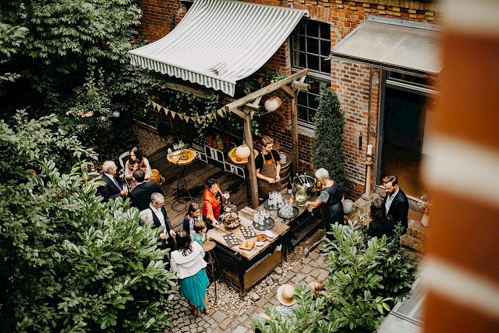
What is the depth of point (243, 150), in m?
7.973
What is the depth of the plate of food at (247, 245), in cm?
715.4
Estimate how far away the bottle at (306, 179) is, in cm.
851.6
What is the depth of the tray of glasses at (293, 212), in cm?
790.2
